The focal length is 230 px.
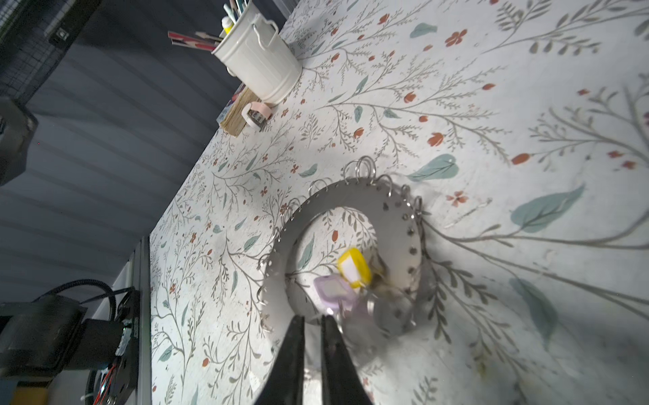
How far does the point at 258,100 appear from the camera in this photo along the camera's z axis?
453mm

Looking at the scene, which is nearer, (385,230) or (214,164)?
(385,230)

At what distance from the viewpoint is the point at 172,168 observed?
2.020ft

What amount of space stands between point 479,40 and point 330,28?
27.7cm

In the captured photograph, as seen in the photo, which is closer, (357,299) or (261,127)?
(357,299)

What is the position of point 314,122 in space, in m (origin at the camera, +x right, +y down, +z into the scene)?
(0.003, -0.090, 0.293)

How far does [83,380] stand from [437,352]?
64.0cm

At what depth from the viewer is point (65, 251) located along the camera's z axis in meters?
0.54

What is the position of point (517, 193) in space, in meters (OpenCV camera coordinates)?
(0.113, -0.002, 0.125)

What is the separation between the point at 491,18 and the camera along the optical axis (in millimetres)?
185

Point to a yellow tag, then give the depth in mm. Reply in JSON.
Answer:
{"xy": [355, 268], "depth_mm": 139}

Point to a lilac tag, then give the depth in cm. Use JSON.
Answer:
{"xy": [333, 290], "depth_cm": 14.8}

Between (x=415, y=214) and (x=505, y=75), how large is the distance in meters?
0.11

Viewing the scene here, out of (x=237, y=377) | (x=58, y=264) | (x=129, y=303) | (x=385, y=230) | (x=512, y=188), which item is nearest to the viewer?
(x=512, y=188)

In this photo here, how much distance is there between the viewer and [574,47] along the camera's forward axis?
0.450ft

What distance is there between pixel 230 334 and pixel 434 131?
0.831 ft

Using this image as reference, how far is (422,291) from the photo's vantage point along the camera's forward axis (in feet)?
0.44

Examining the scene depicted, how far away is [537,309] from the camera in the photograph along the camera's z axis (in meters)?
0.10

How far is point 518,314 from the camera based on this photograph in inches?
4.15
